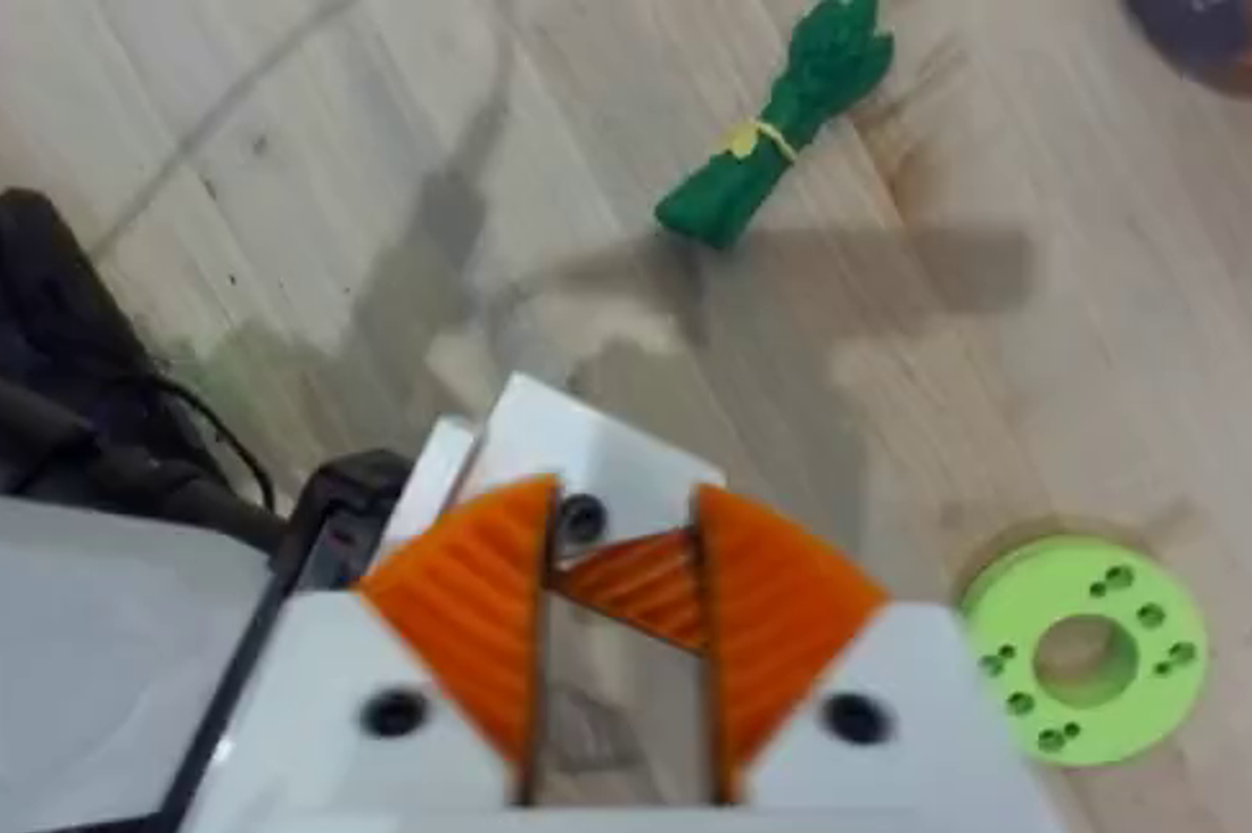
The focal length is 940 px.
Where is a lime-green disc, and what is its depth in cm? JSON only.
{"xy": [1091, 718], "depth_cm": 36.1}
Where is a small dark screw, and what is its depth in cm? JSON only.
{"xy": [857, 721], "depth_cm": 12.3}
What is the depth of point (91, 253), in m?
0.388
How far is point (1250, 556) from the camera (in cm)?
36.1
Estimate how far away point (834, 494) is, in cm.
37.3
